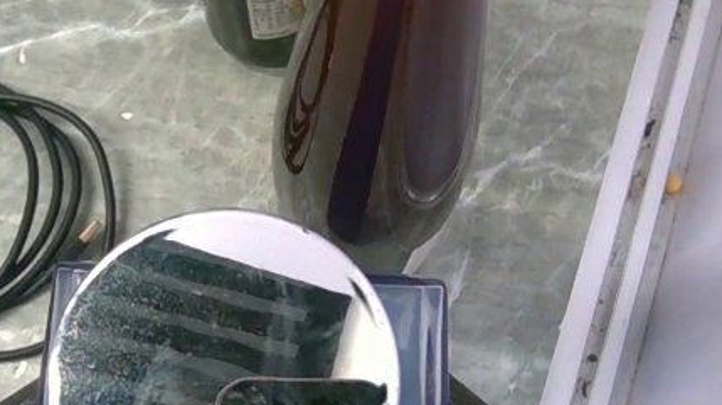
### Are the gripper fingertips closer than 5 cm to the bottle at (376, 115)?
nope

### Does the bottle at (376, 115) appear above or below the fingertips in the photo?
above

